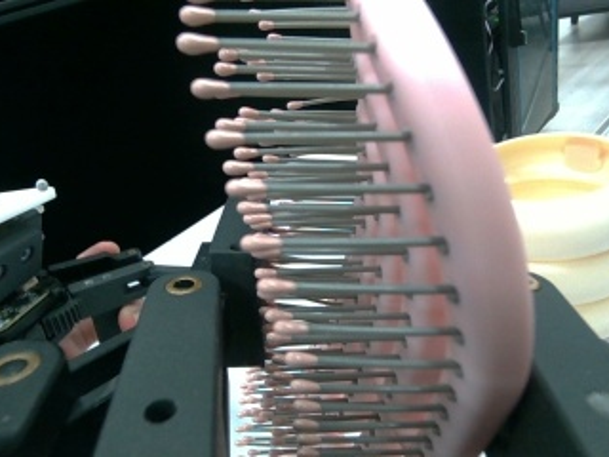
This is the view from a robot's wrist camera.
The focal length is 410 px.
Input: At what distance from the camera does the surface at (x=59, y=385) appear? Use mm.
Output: 55
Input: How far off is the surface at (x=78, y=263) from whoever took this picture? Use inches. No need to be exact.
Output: 10
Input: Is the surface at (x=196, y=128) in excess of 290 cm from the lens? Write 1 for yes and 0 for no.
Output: 0
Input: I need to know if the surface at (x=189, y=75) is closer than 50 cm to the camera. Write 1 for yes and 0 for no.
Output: 0
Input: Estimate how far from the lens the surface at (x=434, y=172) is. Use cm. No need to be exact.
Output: 5
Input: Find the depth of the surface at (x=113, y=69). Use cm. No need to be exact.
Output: 102
